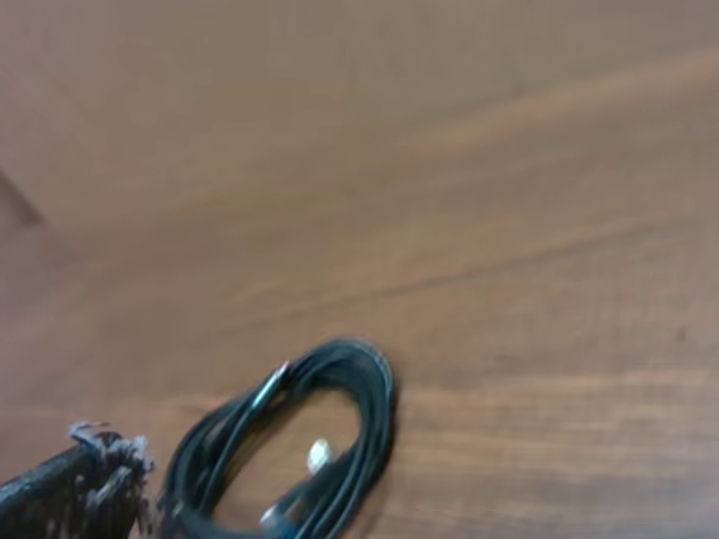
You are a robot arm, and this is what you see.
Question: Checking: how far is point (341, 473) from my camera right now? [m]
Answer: Approximately 0.301 m.

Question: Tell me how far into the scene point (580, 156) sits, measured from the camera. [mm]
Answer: The depth is 448 mm.

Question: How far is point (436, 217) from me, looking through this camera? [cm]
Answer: 47.7 cm.

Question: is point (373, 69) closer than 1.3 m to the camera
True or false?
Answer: True.

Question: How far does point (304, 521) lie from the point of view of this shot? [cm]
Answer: 28.7 cm from the camera.

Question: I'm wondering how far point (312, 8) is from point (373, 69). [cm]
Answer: That's roughly 8.6 cm.

